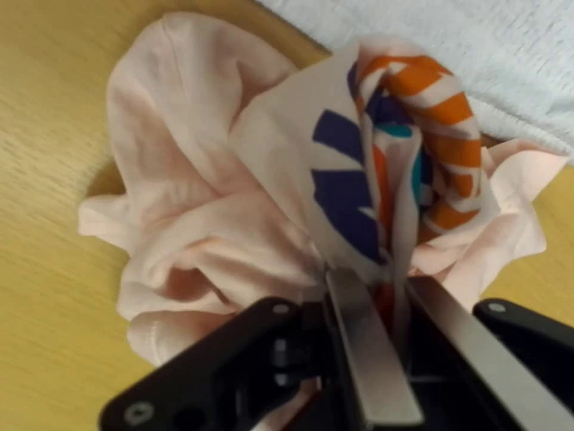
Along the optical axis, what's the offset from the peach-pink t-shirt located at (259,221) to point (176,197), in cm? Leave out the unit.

2.9

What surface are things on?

A light wooden surface.

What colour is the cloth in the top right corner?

The cloth in the top right corner is white.

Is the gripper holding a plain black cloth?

No, it's peach-pink with a colourful print.

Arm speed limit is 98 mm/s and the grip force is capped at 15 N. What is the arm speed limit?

98 mm/s.

